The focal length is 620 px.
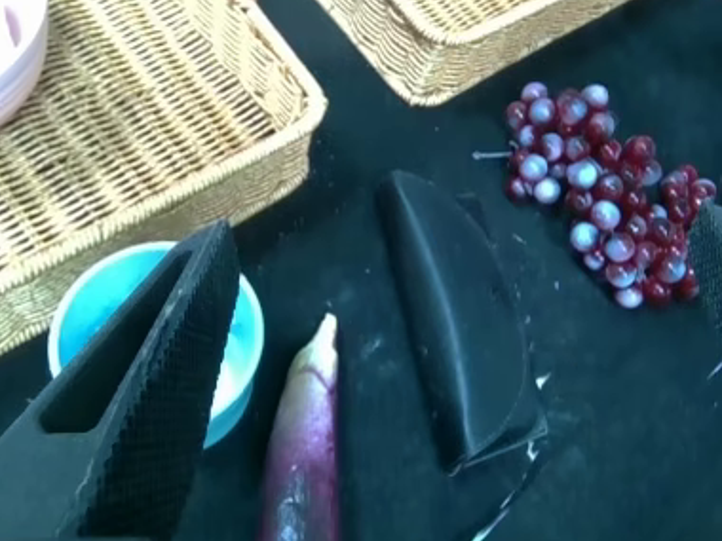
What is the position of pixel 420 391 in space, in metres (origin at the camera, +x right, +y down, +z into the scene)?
(0.035, 0.070, 0.356)

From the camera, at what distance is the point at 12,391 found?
1.040ft

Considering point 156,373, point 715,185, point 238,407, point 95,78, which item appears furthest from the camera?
point 715,185

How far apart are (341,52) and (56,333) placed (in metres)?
0.292

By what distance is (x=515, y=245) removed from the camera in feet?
1.342

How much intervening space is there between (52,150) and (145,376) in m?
0.326

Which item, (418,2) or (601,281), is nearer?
(601,281)

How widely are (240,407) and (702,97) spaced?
466mm

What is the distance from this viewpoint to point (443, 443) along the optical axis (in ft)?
1.085

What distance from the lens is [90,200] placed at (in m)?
0.357

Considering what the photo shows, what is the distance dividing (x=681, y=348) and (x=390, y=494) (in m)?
0.224

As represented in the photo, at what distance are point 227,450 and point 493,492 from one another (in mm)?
146

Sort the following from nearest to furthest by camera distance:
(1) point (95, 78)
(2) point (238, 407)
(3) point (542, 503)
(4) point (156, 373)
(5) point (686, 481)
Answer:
(4) point (156, 373) → (2) point (238, 407) → (3) point (542, 503) → (5) point (686, 481) → (1) point (95, 78)

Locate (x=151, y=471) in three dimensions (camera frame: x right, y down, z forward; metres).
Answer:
(-0.028, 0.027, 0.086)

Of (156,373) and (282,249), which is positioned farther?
(282,249)

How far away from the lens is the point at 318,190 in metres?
0.397

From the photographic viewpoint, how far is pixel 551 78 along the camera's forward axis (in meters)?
0.479

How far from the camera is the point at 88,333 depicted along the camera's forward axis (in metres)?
0.262

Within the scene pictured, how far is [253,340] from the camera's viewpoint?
25.2 cm

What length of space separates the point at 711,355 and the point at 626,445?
10.0 cm

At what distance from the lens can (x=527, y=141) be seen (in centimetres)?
41.2

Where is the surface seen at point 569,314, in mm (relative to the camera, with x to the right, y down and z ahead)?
(137, 29, 395)
